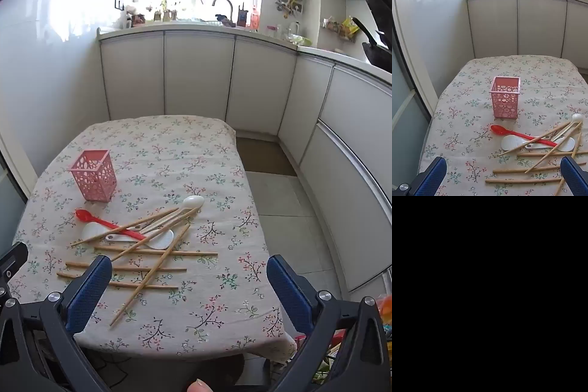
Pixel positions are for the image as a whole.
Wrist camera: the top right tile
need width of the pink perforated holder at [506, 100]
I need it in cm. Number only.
7.1
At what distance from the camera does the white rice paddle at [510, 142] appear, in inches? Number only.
13.8
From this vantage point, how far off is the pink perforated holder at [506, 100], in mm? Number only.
364
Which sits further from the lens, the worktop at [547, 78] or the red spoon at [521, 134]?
worktop
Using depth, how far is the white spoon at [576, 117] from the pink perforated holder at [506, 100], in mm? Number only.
234
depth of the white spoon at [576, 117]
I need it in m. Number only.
0.393
